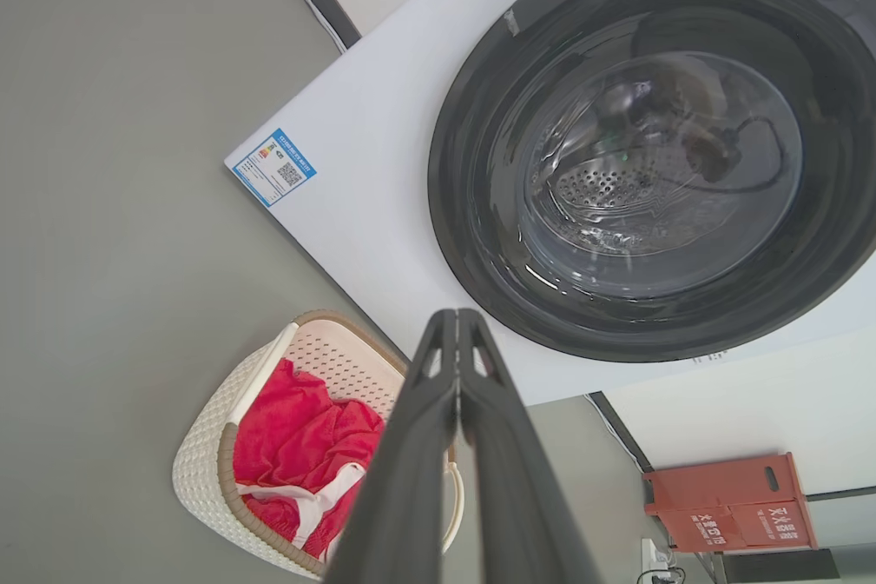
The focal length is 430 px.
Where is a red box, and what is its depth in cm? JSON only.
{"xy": [729, 501], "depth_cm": 135.7}
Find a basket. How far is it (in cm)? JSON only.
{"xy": [207, 471], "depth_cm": 35.5}
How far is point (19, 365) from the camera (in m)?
0.357
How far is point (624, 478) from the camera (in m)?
1.399
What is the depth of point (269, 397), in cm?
50.7
